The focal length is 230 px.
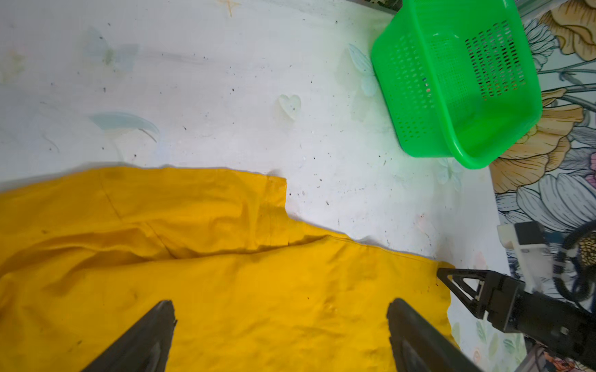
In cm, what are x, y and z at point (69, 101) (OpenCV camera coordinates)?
(-19.9, -6.9, 18.5)

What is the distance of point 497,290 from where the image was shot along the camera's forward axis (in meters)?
0.335

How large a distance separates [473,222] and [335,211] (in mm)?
364

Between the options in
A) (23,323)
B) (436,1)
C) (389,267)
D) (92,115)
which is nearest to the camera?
(23,323)

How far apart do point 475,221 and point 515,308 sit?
0.712 ft

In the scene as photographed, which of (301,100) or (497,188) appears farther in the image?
(497,188)

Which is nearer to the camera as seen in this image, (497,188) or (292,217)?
(292,217)

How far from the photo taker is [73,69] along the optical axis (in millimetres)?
188

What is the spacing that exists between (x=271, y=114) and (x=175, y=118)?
111 millimetres

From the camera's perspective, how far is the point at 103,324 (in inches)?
6.94

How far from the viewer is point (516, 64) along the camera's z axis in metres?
0.496

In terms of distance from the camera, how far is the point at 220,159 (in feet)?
0.809

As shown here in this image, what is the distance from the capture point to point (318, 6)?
1.138ft

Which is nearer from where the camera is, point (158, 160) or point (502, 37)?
point (158, 160)

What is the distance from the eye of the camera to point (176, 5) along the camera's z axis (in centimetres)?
24.0

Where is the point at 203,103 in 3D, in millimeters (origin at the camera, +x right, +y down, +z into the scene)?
(-105, -84, 243)

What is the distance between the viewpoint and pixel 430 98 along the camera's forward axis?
0.313 metres

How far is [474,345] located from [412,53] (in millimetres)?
494

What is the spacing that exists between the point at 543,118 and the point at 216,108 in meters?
0.702

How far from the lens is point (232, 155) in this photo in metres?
0.254

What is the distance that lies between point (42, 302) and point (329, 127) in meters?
0.332

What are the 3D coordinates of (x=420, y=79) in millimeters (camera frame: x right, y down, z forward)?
(160, -132, 317)

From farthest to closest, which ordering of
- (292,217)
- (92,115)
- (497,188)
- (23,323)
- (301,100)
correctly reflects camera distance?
(497,188) → (301,100) → (292,217) → (92,115) → (23,323)
